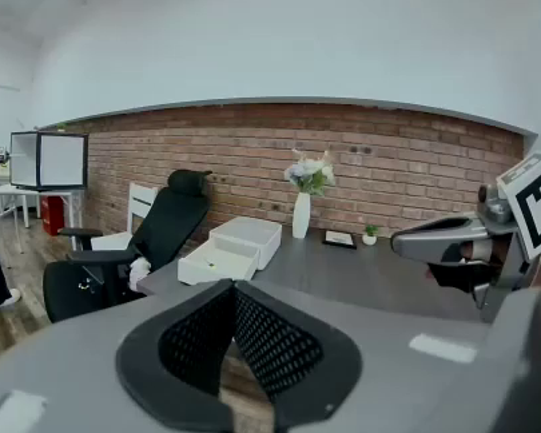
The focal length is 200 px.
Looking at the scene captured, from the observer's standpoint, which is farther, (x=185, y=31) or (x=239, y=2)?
(x=185, y=31)

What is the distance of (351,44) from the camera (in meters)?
0.746

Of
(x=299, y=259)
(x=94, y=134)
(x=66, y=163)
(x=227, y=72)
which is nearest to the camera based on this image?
(x=299, y=259)

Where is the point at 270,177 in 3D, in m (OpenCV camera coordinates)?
(0.003, -0.220, 1.119)

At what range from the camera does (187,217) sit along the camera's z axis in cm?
96.6

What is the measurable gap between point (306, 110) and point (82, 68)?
2.199 metres

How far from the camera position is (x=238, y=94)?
0.917 metres

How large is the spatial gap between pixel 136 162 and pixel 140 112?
39.9 centimetres

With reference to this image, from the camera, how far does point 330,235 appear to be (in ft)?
3.278

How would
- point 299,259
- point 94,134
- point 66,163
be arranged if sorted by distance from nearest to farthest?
1. point 299,259
2. point 66,163
3. point 94,134

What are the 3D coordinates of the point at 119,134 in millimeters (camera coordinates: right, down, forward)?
(-1258, -671, 1302)

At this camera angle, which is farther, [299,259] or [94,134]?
[94,134]

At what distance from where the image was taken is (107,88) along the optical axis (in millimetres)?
1092

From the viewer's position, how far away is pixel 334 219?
1096 millimetres

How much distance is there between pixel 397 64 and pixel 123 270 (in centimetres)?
166.9

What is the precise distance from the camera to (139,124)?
1.236 m

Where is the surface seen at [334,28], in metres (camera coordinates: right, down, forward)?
(0.360, -0.889, 0.735)

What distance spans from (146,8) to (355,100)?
1.684 meters

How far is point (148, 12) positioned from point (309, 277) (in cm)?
197.9

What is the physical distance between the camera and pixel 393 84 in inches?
30.07

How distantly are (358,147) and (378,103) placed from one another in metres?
0.240

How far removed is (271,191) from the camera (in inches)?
44.66
